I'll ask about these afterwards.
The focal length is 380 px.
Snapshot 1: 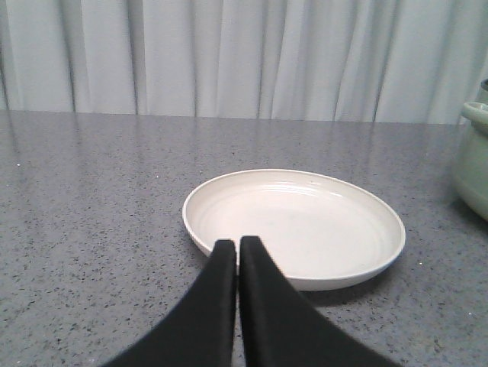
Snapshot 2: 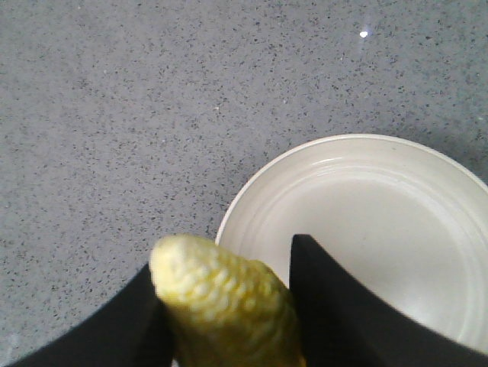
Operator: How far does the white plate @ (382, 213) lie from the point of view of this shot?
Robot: 264 mm
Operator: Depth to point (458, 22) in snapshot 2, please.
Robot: 295 mm
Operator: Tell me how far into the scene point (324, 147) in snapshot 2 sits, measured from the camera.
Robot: 269 mm
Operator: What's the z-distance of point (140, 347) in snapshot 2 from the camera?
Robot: 66 mm
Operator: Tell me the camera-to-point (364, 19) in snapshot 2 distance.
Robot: 318 mm
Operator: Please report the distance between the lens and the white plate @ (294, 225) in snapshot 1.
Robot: 369 mm
